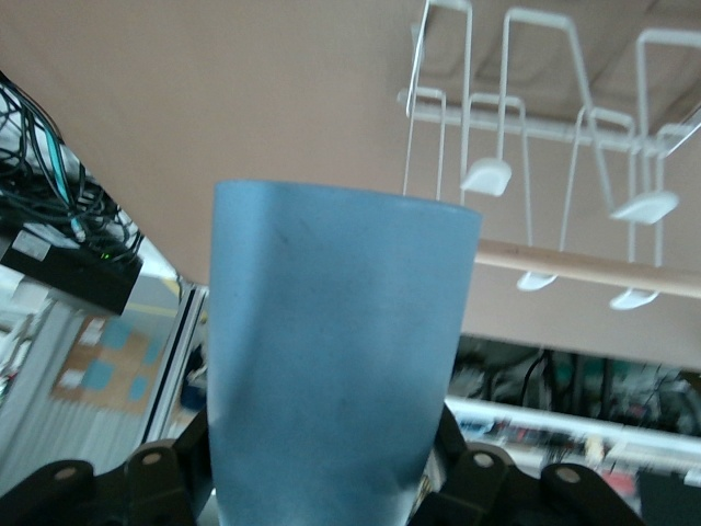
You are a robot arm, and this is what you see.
(1) Q: distance between the cup at 341,374 and point 412,212? Answer in centimetres. Roughly is fine.
Solution: 5
(2) Q: distance between point 619,147 and point 486,212? Answer in centimetres. Roughly is fine.
Solution: 16
(3) Q: distance between point 429,185 and point 449,461? Answer in centimetres. Roughly is fine.
Solution: 39
(4) Q: distance between point 390,174 and point 618,143? Answer in centimetres. Roughly is fine.
Solution: 22
(5) How far back from the lens is the cup at 341,374? Answer in centimetres. Roughly is fine.
Solution: 11
(6) Point 618,143 — depth? Answer in centimetres. Roughly is fine.
Solution: 37
